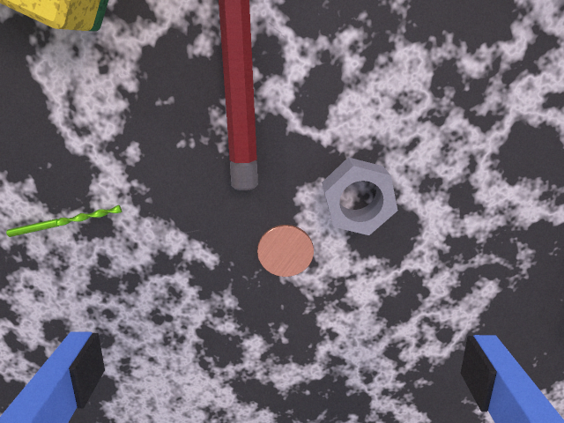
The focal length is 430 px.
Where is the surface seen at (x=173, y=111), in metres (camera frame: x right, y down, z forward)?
(-0.042, -0.039, 0.167)

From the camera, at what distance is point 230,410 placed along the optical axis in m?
0.221

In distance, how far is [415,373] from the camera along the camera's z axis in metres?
0.213

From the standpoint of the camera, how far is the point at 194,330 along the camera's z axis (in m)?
0.203

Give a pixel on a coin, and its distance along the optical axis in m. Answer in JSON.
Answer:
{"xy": [285, 250], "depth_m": 0.186}

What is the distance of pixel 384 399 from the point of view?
0.219 m

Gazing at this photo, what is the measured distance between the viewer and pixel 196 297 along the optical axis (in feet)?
0.646

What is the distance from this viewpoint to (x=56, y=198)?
0.588 feet

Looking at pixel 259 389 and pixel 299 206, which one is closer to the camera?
pixel 299 206

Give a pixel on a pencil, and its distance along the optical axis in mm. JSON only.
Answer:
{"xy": [239, 92], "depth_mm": 154}

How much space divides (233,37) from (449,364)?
0.587 ft

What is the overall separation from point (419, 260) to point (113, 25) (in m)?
0.155

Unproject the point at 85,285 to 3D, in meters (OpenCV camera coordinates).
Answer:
(-0.089, 0.033, 0.194)

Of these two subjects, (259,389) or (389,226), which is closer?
(389,226)

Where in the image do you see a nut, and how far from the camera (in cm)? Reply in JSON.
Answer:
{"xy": [367, 213], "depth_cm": 17.4}

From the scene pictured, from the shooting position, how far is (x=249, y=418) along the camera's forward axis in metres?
0.223

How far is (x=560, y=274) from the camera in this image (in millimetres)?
193

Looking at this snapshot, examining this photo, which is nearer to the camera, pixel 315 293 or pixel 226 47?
pixel 226 47

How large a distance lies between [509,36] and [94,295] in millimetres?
201

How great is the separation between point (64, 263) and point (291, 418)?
5.34 inches
